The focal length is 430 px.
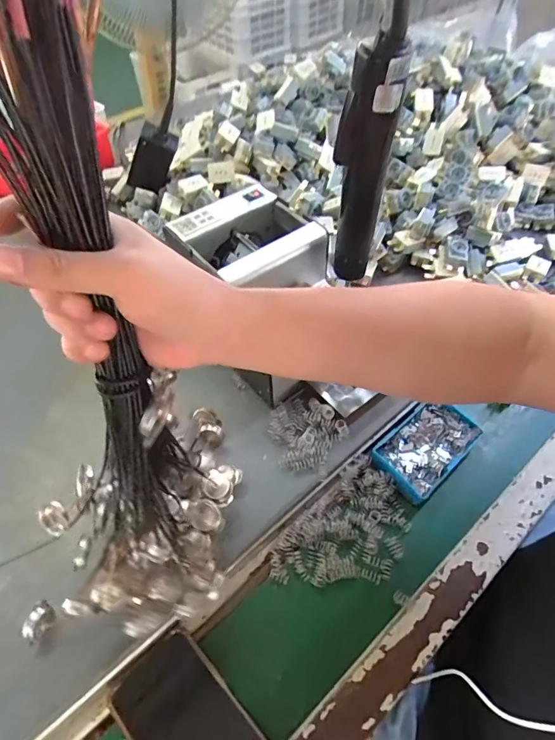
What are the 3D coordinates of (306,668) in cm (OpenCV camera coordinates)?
(2.6, 26.5, 38.3)

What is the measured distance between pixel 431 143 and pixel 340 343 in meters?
0.577

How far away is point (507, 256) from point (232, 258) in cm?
38.4

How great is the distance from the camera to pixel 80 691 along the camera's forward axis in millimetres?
331

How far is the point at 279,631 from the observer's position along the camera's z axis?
39.7 cm

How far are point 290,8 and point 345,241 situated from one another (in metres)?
2.323

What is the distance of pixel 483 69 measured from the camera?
728mm

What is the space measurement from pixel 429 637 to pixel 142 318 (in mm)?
366

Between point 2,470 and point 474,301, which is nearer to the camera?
point 474,301

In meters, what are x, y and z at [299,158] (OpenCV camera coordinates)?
(0.032, -0.301, 0.614)

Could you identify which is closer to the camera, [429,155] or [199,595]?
[199,595]

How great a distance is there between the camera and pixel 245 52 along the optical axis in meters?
1.905

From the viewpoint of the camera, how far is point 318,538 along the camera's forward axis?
421mm

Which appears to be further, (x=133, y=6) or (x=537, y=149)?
(x=133, y=6)

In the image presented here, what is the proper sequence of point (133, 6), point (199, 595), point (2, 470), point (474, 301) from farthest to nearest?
1. point (133, 6)
2. point (2, 470)
3. point (199, 595)
4. point (474, 301)

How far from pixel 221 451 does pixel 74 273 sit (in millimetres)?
286

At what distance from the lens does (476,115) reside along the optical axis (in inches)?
27.36

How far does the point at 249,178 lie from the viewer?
0.601 metres

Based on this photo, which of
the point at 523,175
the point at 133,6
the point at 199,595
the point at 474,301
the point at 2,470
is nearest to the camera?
the point at 474,301

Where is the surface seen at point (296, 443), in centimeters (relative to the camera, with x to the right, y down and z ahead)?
(2.0, 7.6, 44.7)

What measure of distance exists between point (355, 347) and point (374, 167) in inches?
6.45

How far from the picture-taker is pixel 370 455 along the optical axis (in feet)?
1.483

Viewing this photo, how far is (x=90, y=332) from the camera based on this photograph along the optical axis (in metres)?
0.231
